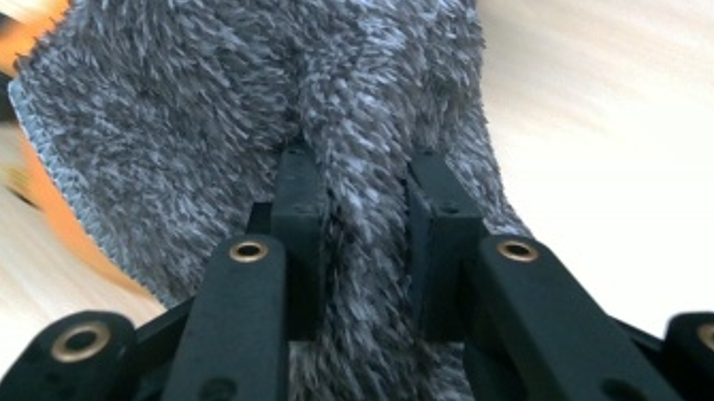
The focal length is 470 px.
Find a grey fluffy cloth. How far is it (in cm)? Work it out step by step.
Position in the image: (269, 24)
Edges: (35, 146), (489, 146)
Apparent size = 489 - 35 = 454 px
Real size ~ 10.7 cm
Distance = focal length * real size / apparent size = 470 * 10.7 / 454 = 11.1 cm
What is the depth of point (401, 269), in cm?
8.3
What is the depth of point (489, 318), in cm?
6.9
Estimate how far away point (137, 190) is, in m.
0.10
